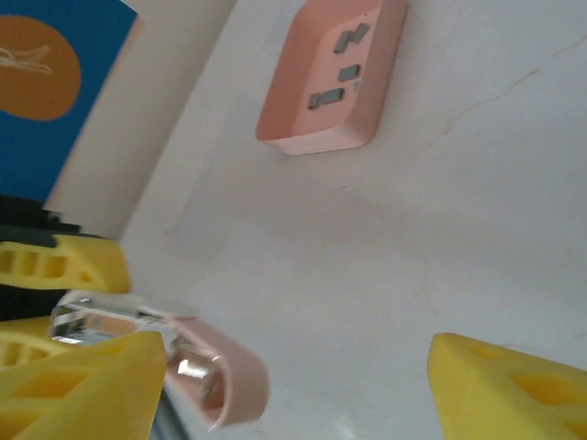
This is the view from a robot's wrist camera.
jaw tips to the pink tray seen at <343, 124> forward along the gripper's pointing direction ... 228 mm
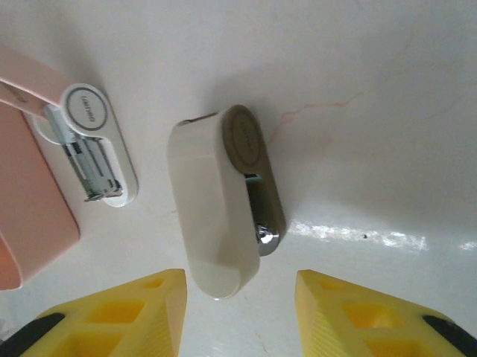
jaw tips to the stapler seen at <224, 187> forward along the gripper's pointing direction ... 14 mm
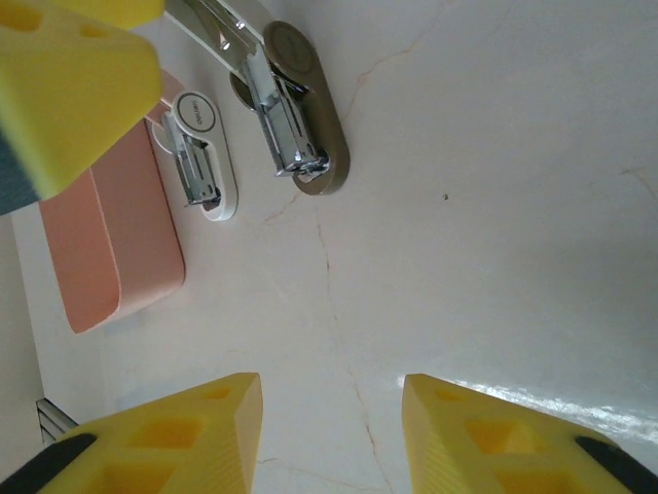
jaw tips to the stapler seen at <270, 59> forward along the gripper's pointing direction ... 94 mm
